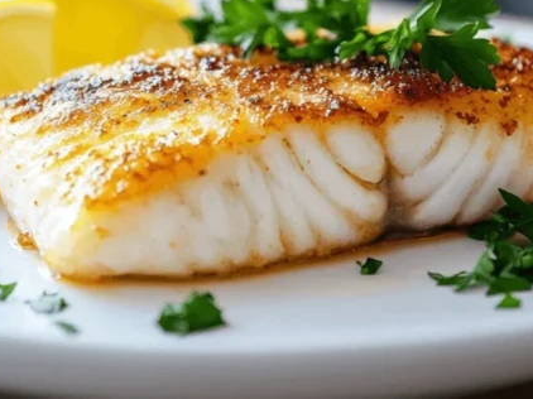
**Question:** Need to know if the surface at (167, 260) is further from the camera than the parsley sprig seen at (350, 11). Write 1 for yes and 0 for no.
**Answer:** 0

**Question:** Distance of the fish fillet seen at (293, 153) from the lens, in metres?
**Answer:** 0.379 m

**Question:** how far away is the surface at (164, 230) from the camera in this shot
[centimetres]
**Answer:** 36.0 cm

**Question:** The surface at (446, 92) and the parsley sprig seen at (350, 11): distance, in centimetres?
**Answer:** 4.6 cm

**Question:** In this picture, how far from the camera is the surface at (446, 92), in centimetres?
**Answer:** 39.5 cm

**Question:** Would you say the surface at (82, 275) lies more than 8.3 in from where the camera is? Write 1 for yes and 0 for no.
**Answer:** 1

